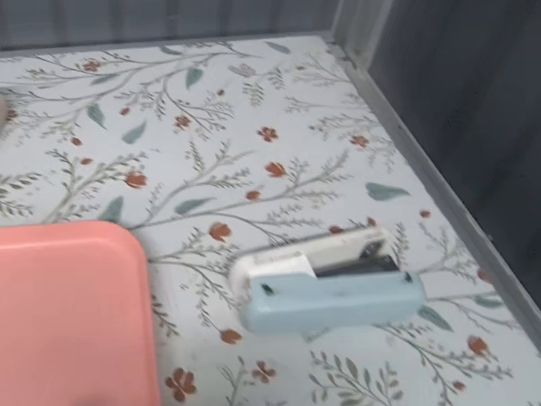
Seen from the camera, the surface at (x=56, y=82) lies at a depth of 376 mm.
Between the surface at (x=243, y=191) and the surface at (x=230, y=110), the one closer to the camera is the surface at (x=243, y=191).
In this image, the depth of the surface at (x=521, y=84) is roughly 381 mm.
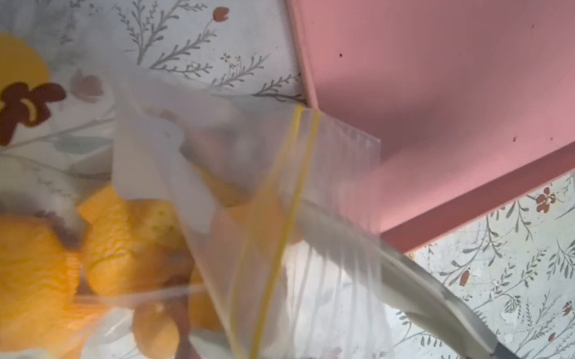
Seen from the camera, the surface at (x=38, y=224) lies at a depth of 143 mm.
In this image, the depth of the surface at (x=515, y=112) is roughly 221 mm.
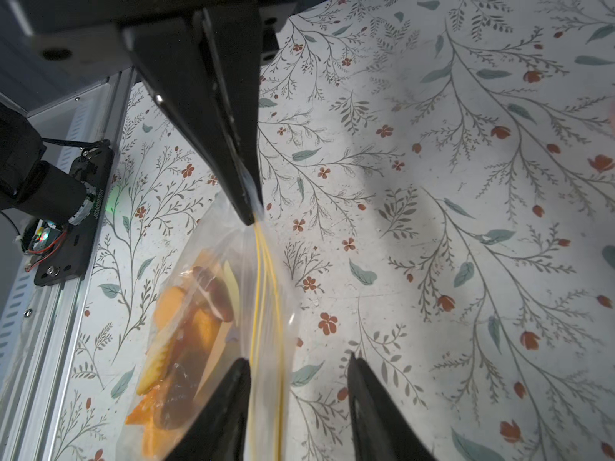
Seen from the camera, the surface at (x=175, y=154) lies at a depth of 354 mm.
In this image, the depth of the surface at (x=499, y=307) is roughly 192 mm.
